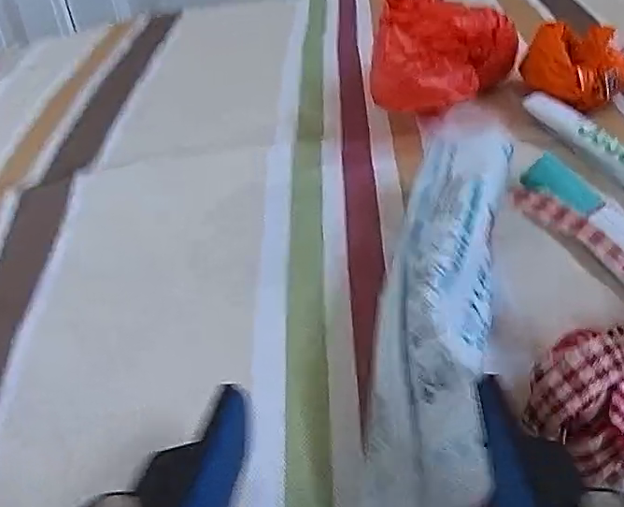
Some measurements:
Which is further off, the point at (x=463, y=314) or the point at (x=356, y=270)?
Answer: point at (x=356, y=270)
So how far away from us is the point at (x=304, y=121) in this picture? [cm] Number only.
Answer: 25.4
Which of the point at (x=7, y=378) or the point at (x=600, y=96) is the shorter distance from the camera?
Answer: point at (x=7, y=378)
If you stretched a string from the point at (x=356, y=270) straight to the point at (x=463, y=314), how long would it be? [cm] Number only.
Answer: 5.8
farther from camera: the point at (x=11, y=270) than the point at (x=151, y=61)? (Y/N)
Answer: N.
